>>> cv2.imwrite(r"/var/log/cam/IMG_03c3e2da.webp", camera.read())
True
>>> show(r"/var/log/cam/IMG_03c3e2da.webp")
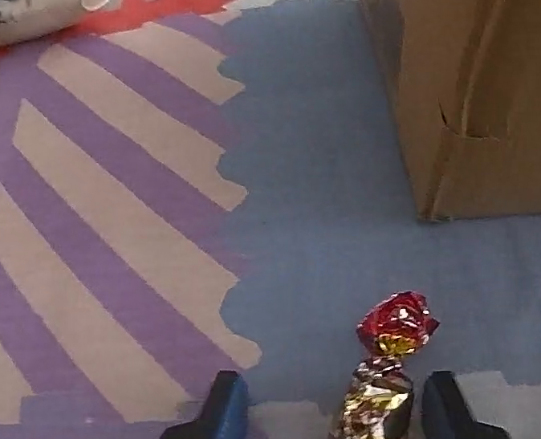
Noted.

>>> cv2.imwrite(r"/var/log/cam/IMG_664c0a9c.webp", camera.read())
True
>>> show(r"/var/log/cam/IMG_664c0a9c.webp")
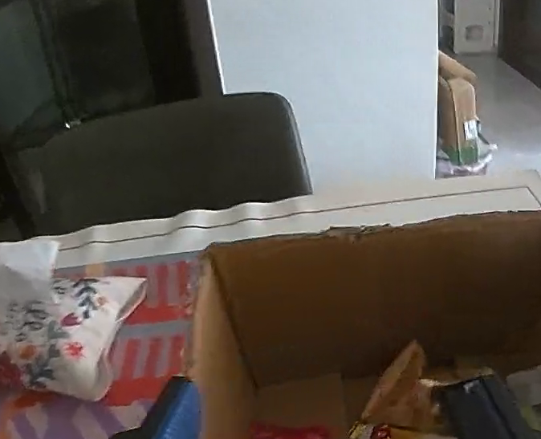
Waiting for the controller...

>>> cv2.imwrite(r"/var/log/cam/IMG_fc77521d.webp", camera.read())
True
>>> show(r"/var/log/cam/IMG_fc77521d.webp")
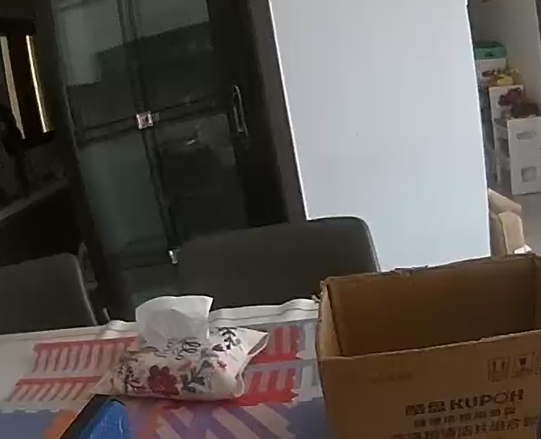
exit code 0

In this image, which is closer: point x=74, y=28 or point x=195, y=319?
point x=195, y=319
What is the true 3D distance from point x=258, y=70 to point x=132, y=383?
roughly 110.9 centimetres
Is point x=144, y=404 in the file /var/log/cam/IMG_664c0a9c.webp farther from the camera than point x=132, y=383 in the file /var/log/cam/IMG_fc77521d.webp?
no
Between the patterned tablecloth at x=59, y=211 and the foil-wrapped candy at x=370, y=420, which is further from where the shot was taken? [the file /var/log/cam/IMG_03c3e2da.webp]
the patterned tablecloth
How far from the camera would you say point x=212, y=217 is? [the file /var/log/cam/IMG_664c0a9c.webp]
roughly 58.8 centimetres
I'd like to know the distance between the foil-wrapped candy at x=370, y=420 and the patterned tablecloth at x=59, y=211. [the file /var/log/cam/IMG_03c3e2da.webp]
roughly 12.9 centimetres
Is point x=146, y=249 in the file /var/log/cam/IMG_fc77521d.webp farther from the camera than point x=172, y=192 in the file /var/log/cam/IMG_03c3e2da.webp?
yes
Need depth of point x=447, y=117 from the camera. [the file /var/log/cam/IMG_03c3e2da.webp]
roughly 11.0 centimetres
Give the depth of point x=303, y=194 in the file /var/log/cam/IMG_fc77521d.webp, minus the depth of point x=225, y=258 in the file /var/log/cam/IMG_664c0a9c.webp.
125.5 centimetres
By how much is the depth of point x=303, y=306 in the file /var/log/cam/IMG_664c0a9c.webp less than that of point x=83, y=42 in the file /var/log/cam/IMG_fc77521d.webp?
127.8 centimetres
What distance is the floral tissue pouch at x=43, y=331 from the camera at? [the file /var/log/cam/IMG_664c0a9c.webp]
roughly 38.7 centimetres
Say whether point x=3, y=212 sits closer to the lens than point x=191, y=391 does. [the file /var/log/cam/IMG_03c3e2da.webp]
no
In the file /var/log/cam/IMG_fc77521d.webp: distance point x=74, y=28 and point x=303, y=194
roughly 101.5 centimetres
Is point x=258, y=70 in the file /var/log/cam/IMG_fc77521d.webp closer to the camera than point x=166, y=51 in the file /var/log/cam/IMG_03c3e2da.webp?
no
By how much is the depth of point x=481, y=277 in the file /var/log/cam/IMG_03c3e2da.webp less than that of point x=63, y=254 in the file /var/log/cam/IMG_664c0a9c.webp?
44.2 centimetres
